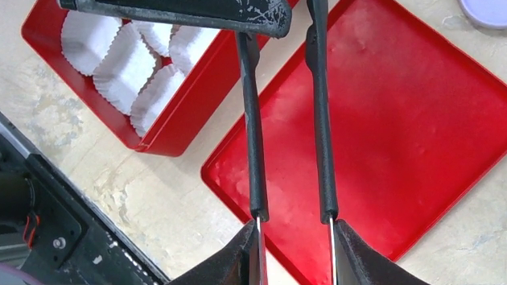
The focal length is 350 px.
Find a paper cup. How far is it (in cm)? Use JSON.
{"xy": [125, 71], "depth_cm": 38.8}
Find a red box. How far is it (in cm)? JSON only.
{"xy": [212, 77], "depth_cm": 32.5}
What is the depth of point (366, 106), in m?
0.322
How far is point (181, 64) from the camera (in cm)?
35.7
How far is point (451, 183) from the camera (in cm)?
30.2
